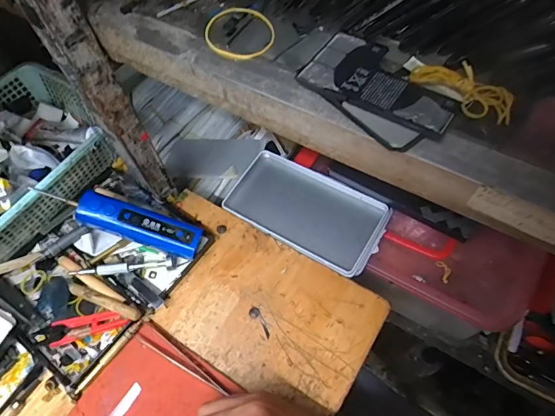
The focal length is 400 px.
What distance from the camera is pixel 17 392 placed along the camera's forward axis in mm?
390

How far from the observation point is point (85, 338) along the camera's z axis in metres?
0.407

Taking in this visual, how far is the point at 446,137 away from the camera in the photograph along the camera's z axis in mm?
226

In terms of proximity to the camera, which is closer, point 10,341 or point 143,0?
point 143,0

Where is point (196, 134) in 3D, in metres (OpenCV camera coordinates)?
(-0.134, -0.122, 0.661)

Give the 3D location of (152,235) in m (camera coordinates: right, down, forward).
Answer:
(-0.131, 0.029, 0.419)

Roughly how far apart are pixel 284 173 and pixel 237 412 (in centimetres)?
29.0

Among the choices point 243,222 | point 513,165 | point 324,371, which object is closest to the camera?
point 513,165

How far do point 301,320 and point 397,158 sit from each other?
0.747ft

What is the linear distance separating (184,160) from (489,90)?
0.478 meters

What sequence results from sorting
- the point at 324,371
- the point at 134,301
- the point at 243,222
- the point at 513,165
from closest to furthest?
the point at 513,165 → the point at 324,371 → the point at 134,301 → the point at 243,222

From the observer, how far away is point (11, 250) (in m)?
0.454

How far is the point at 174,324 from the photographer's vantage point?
41.5 centimetres

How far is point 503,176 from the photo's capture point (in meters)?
0.209

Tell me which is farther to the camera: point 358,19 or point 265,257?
point 265,257

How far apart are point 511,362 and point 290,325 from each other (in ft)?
0.883

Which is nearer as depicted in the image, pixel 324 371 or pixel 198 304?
pixel 324 371

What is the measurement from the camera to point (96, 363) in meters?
0.395

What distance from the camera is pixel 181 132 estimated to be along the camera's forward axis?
2.162 feet

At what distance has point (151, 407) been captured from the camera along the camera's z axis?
0.373m

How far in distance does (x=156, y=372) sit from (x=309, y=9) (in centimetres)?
34.4

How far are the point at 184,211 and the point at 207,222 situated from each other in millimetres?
33

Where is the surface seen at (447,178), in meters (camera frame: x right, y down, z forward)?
(0.094, -0.016, 0.222)
